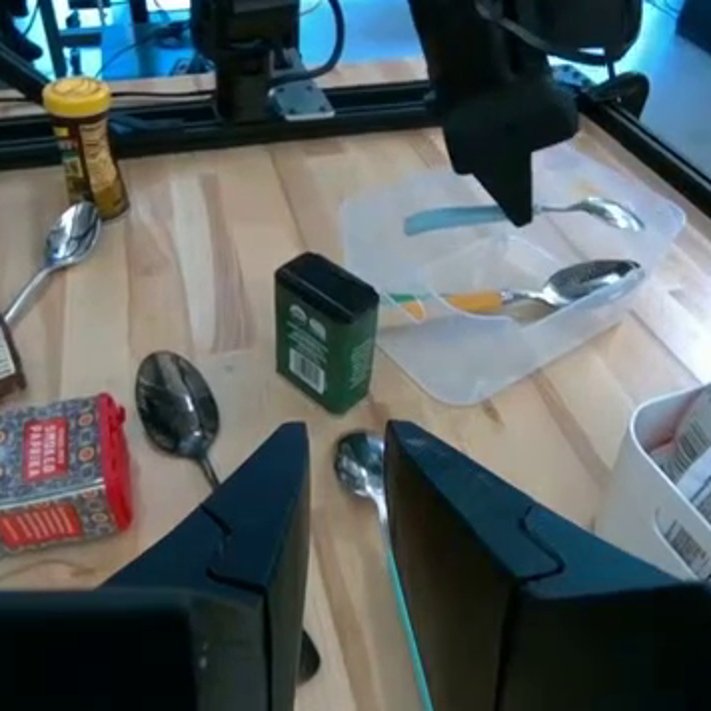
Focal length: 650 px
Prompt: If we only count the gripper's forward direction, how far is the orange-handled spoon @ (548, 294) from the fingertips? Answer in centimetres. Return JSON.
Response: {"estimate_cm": 34.3}

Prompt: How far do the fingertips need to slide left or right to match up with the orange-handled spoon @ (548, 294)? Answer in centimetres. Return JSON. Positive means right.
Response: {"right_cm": 16.4}

